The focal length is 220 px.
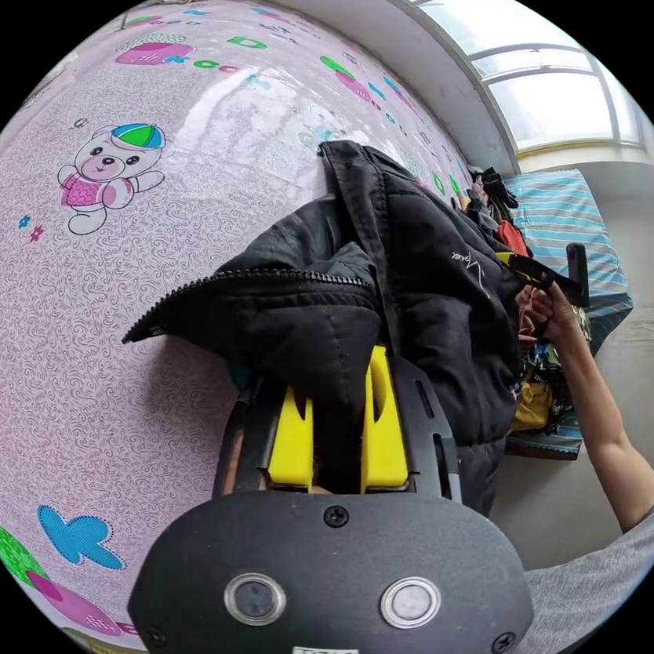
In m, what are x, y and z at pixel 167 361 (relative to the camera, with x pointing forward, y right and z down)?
(0.109, -0.094, 0.018)

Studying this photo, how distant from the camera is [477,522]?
1.41 inches

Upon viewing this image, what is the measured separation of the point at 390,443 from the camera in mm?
67

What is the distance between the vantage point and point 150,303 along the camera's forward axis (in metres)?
0.106

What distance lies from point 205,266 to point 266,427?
0.113m

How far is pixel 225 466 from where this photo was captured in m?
0.060

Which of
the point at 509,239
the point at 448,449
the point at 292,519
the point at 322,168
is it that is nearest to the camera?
the point at 292,519

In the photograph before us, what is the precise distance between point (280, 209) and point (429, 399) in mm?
179

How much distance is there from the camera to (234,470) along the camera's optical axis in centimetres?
5.9

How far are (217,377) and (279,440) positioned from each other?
0.260ft

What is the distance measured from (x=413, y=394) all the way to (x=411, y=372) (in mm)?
14

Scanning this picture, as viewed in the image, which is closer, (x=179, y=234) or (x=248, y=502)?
(x=248, y=502)

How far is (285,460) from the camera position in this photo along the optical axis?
62 mm

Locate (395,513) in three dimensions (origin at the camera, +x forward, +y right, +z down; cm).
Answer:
(4.2, 1.8, 4.7)

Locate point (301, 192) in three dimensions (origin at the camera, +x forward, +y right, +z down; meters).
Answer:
(0.191, -0.024, -0.129)

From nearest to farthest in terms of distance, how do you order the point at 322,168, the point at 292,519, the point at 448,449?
the point at 292,519, the point at 448,449, the point at 322,168

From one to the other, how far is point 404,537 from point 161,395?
0.444ft

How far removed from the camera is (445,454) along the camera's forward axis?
62 millimetres

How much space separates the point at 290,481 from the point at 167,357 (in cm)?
10.2

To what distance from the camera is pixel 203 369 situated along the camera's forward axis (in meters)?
0.122

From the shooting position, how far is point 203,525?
37mm

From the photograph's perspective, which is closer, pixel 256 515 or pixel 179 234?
pixel 256 515

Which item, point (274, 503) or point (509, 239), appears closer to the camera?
point (274, 503)
